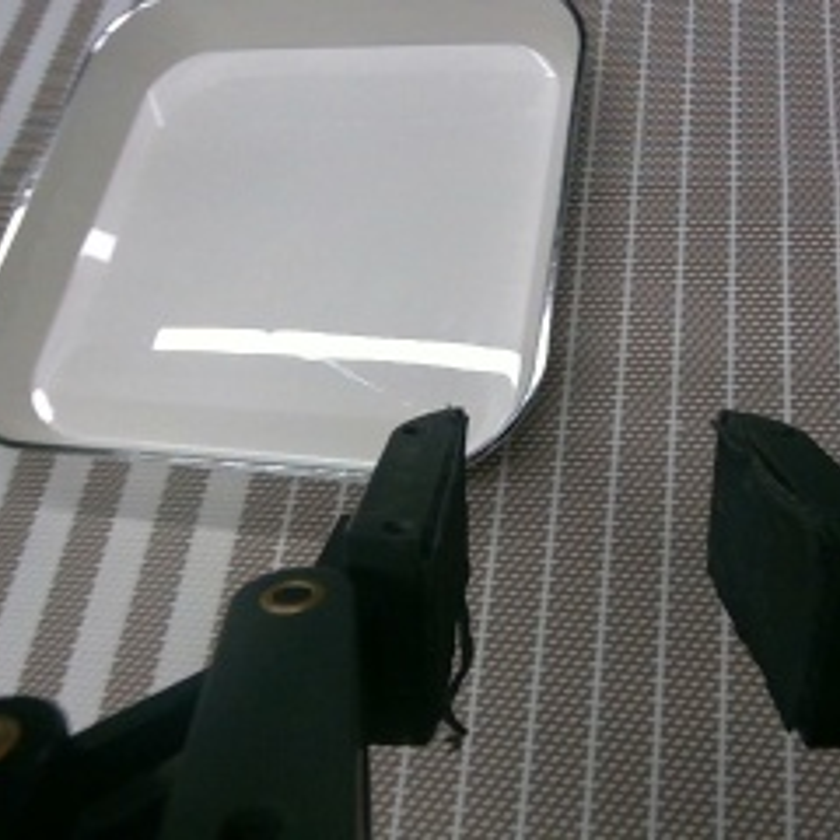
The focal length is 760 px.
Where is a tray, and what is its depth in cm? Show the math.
Pixel: (288, 211)
Endpoints: (8, 234), (554, 234)
Span in the image = 554 - 8 = 546 px
Actual span ≈ 14.7 cm
Depth = focal length · actual span / span in the image = 760 · 14.7 / 546 = 20.5 cm
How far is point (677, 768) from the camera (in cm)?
14.9
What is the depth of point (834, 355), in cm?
17.7
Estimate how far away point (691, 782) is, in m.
0.15
